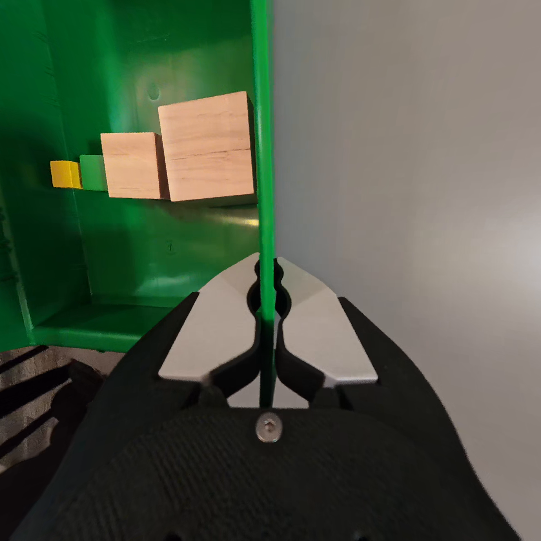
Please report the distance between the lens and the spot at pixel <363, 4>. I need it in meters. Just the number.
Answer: 0.143
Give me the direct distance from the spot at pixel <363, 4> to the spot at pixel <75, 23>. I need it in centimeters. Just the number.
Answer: 20.7
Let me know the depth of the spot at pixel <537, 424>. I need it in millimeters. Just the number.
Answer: 185
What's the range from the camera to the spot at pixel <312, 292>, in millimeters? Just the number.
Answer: 99
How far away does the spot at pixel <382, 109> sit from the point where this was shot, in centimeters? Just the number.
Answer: 15.5
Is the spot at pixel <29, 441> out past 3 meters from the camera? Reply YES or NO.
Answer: NO
